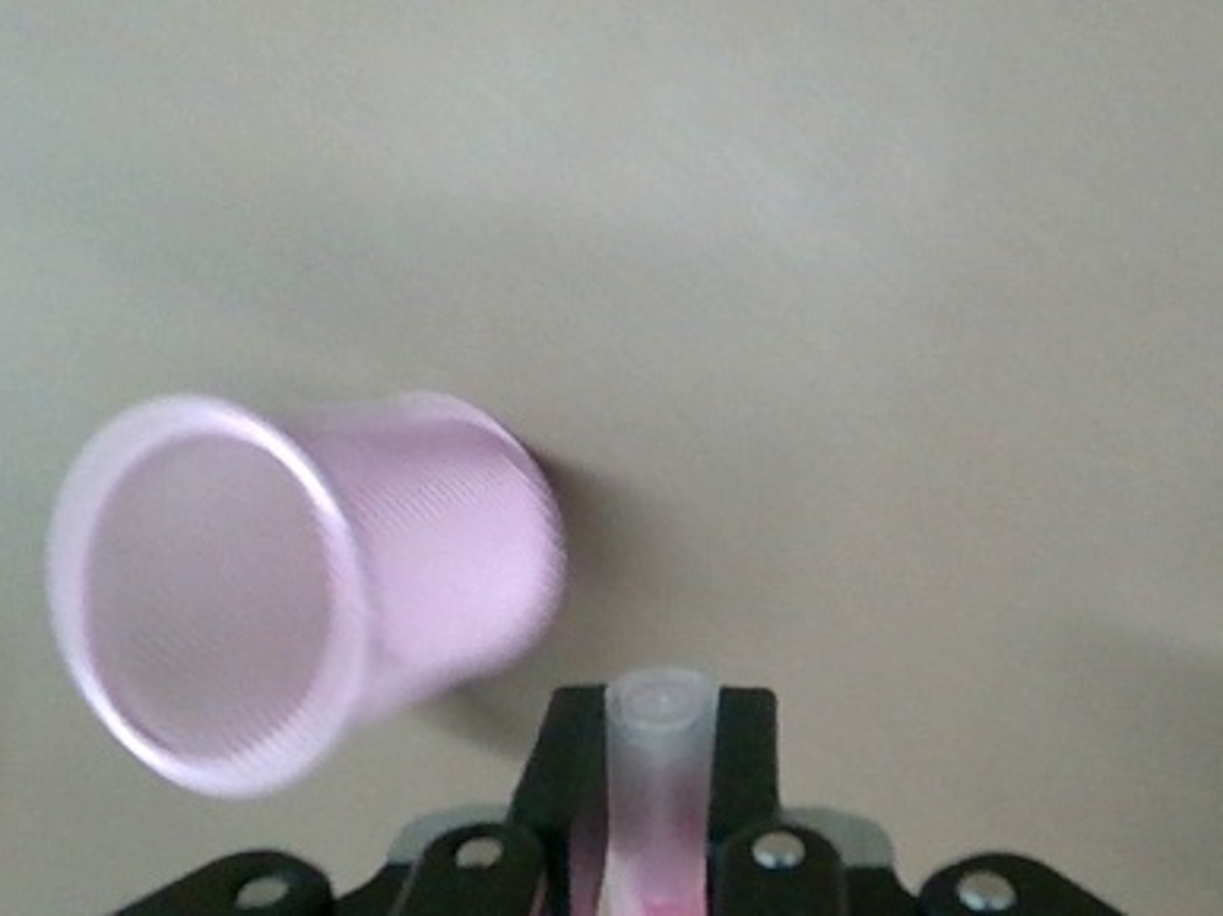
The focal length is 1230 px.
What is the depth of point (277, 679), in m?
0.33
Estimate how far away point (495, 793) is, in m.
0.37
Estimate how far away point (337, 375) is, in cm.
38.7
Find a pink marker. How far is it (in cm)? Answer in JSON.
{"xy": [660, 711], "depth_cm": 14.9}
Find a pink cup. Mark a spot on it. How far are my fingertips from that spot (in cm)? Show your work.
Where the fingertips would meet: at (660, 810), depth ≈ 16.4 cm
Pink cup: at (267, 587), depth ≈ 36.0 cm
Ahead = object depth - fingertip depth = 36.0 - 16.4 = 19.6 cm
Right of the fingertips ≈ -12.8 cm
Down from the fingertips ≈ 0.9 cm
Distance = √(ahead² + right² + down²) = √(19.6² + (-12.8)² + 0.9²) = 23.4 cm
